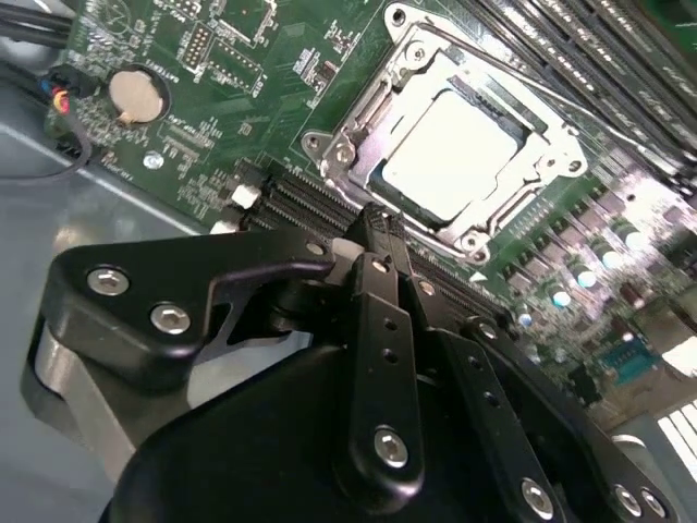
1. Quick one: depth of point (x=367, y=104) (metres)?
Roughly 0.163 metres
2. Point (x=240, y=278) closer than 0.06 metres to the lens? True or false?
False
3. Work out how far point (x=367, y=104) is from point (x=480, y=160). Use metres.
Roughly 0.050 metres
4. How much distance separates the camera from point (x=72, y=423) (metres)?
Roughly 0.076 metres
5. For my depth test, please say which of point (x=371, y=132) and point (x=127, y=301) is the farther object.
Point (x=371, y=132)
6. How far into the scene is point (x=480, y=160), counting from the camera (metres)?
Roughly 0.171 metres
